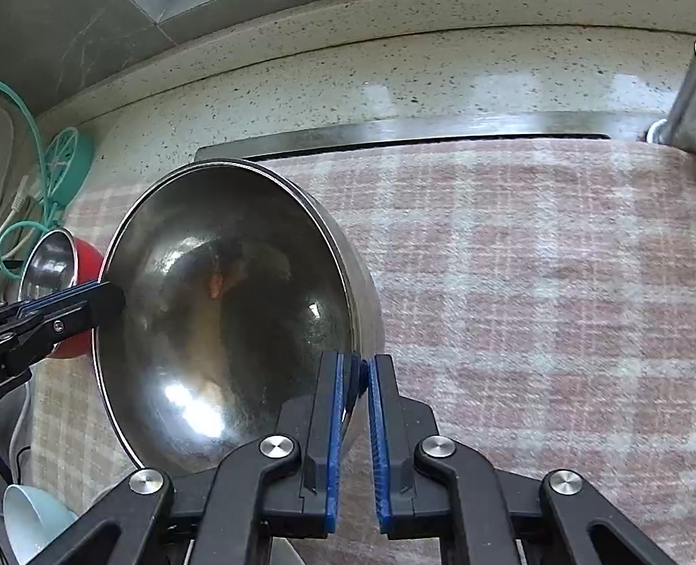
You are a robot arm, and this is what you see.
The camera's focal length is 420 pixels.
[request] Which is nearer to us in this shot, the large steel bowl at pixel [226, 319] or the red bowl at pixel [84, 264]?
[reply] The large steel bowl
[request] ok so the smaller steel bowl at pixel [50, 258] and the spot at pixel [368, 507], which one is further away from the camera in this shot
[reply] The smaller steel bowl at pixel [50, 258]
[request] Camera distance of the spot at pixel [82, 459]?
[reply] 30.2 centimeters
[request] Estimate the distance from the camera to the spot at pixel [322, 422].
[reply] 8.9 centimeters
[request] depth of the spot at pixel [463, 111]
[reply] 28.1 centimeters
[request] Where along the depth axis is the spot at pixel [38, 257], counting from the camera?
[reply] 30.4 centimeters
